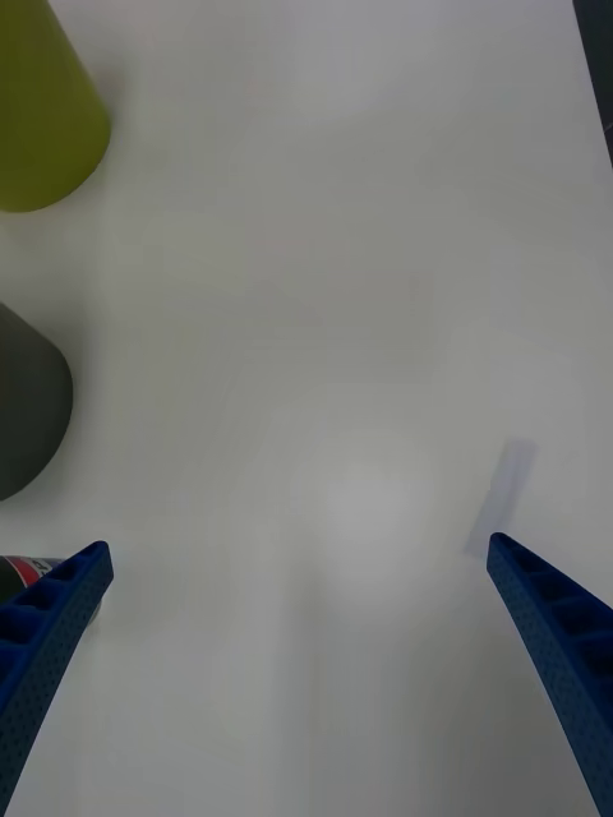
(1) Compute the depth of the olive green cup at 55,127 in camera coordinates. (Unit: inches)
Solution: 16.7
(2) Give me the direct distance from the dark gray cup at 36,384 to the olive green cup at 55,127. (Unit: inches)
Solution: 9.2
